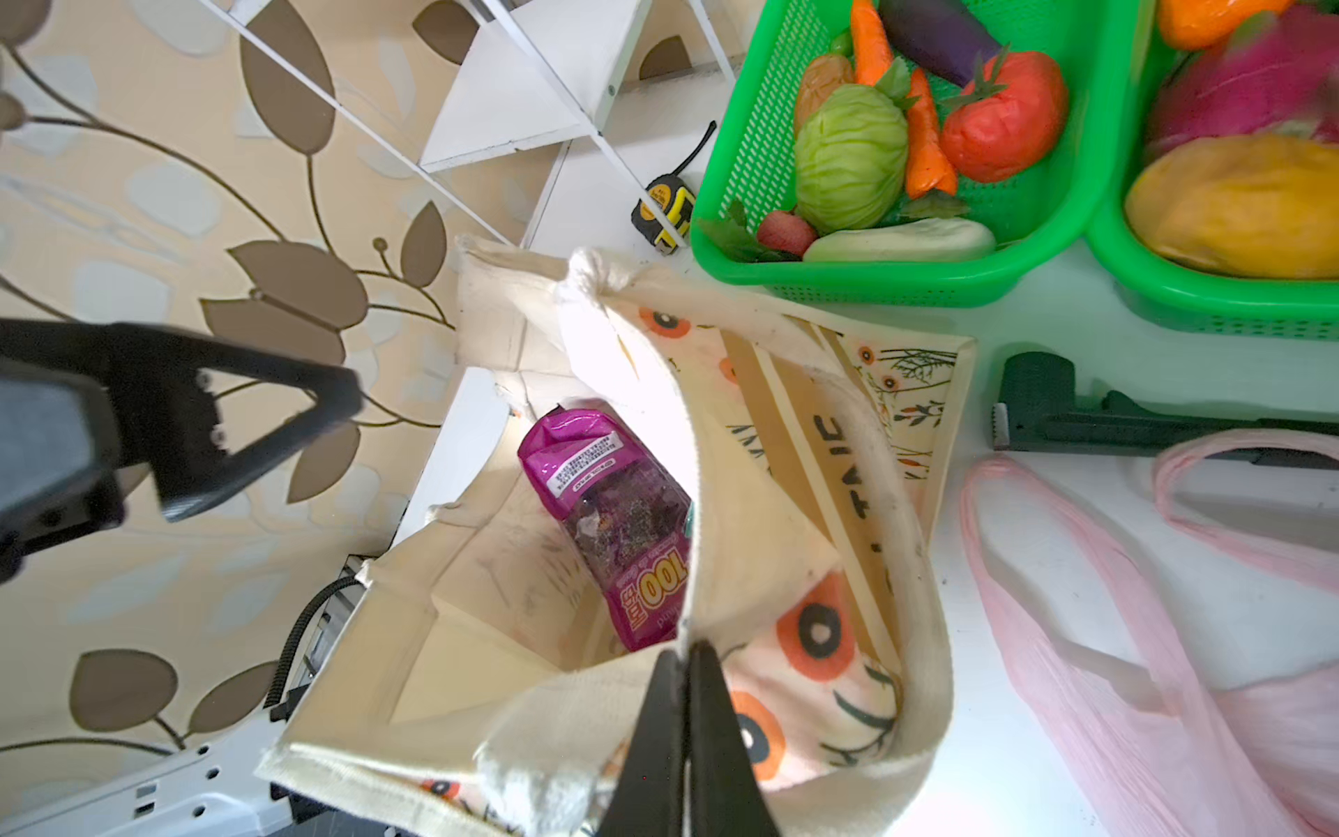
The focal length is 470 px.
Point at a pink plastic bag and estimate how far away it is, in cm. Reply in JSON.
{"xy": [1224, 765], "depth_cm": 20.4}
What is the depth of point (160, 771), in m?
0.30
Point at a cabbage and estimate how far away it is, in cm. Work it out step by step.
Position in the image: (853, 137)
Opposite edges: (796, 159), (906, 159)
Size in pixels = 906 - 796 = 110 px
True size: about 7.8 cm
Distance from the camera = focal length * true size / size in pixels = 470 * 7.8 / 110 = 33.3 cm
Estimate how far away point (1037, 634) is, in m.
0.27
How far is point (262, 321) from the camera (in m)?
0.52
